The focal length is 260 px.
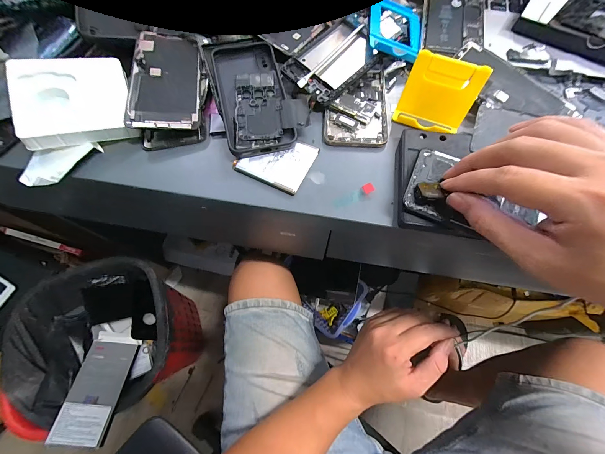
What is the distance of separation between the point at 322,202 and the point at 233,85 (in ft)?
0.561

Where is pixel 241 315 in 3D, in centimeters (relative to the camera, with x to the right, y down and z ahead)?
(-9.7, 14.1, 40.9)

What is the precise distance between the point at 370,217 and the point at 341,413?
0.246m

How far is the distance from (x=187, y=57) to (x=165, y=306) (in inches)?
19.97

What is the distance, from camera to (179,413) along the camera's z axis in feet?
2.649

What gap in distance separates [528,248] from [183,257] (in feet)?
3.161

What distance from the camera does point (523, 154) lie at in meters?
0.175

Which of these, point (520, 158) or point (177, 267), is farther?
point (177, 267)

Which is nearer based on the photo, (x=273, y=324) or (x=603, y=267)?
(x=603, y=267)

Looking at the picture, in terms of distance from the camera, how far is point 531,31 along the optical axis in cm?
32.1

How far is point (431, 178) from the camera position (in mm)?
241

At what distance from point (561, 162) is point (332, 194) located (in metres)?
0.167

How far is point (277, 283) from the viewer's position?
44.2 cm

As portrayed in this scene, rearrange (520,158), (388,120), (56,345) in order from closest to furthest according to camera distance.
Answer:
(520,158) < (388,120) < (56,345)

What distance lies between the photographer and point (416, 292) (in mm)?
706

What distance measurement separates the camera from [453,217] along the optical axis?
22.5 centimetres

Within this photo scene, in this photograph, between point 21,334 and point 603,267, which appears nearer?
point 603,267

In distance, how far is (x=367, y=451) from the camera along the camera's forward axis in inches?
15.50

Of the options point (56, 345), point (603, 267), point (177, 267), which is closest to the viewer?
point (603, 267)

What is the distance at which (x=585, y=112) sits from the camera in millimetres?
292

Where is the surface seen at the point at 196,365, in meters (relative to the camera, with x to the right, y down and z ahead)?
(-0.360, 0.469, 0.874)

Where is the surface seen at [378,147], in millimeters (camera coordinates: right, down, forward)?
(84, -88, 284)

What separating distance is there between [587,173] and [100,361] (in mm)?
766
